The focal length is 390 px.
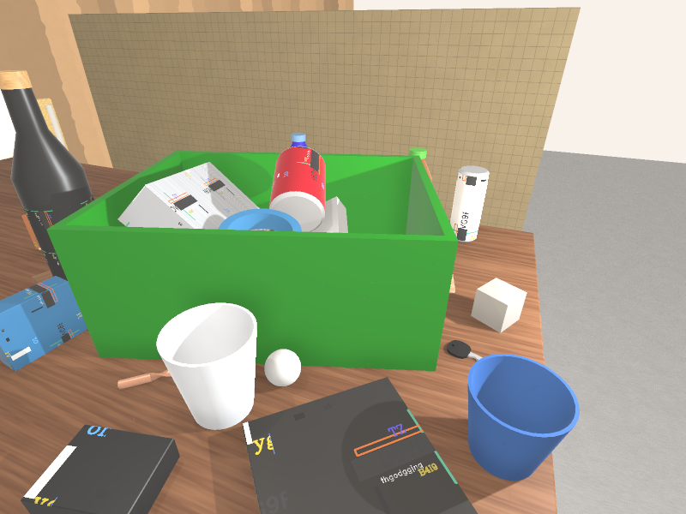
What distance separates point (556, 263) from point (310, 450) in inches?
90.60

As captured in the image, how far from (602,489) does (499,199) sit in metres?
0.902

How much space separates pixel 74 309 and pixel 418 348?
427 millimetres

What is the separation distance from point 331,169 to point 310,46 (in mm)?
613

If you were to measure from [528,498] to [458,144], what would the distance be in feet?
2.904

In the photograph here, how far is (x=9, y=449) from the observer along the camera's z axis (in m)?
0.361

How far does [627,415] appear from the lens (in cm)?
134.8

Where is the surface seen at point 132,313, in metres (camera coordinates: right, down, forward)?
(-0.233, 0.062, 0.427)

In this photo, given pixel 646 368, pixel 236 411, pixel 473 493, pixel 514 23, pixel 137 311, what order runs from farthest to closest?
pixel 646 368 → pixel 514 23 → pixel 137 311 → pixel 236 411 → pixel 473 493

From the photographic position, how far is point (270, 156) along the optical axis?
0.625 m

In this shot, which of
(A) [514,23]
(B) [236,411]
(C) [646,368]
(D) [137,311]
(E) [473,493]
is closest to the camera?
(E) [473,493]

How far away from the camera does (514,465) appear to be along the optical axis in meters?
0.321

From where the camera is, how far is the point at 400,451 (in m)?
0.343

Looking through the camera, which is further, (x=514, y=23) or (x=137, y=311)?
(x=514, y=23)

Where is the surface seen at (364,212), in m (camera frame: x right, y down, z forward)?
(0.038, -0.076, 0.666)

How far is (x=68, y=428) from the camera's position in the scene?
1.247 ft

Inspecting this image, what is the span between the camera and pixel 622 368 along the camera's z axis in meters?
1.539

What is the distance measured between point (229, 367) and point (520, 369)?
0.266m

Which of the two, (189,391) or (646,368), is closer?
(189,391)

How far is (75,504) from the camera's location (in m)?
0.293

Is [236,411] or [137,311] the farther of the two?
[137,311]

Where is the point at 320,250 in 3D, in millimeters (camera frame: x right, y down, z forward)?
(-22, -6, 376)

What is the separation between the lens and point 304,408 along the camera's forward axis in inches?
15.06
